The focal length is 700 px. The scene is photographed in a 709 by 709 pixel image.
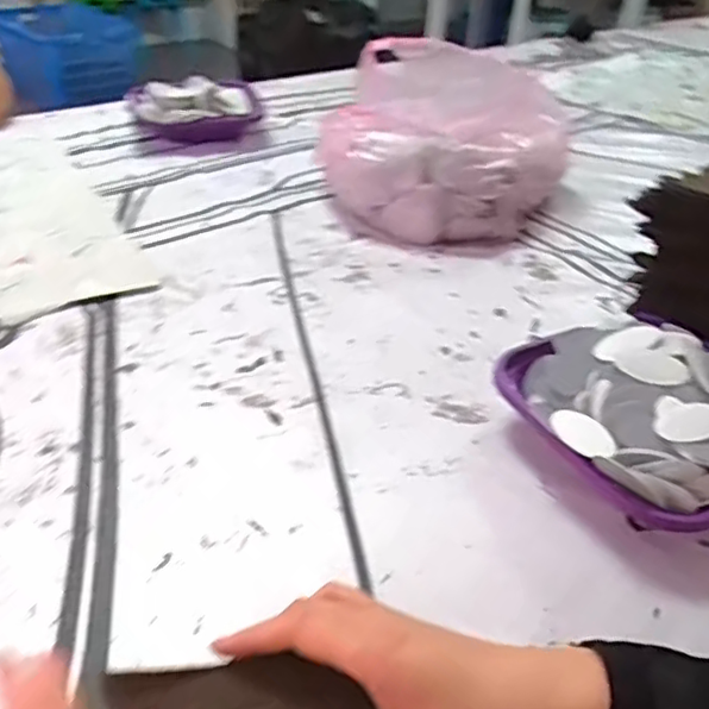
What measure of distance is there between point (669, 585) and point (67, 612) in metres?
0.340

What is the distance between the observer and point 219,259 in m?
0.690

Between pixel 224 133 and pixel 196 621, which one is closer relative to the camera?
pixel 196 621

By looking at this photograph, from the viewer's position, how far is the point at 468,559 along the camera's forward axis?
41.7 centimetres

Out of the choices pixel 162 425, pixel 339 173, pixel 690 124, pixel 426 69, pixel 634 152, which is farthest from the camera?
pixel 690 124

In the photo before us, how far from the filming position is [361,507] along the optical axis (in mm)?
446

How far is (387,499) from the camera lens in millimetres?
452

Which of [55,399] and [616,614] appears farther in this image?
[55,399]

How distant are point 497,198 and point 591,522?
15.33 inches

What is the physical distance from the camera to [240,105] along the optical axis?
0.985 meters

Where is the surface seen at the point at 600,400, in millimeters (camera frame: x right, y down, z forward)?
(164, 30, 465)

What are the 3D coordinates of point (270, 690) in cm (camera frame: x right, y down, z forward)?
(-3.8, 15.3, 31.9)

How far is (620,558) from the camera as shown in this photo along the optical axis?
423mm

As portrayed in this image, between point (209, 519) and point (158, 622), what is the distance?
71mm

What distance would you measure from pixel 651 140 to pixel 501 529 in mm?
869

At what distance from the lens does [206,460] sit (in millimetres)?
469

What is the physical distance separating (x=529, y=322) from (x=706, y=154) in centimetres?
65.9

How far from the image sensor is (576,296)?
0.687 m

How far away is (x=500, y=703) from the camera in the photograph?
0.962 ft

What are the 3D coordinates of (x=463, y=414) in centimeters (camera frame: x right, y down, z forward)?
(8.2, 4.5, 52.5)

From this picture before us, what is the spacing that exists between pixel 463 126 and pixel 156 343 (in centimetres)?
53.4

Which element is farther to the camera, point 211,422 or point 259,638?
point 211,422

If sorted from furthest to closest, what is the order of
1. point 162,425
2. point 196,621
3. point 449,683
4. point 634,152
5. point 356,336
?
point 634,152 → point 356,336 → point 162,425 → point 196,621 → point 449,683
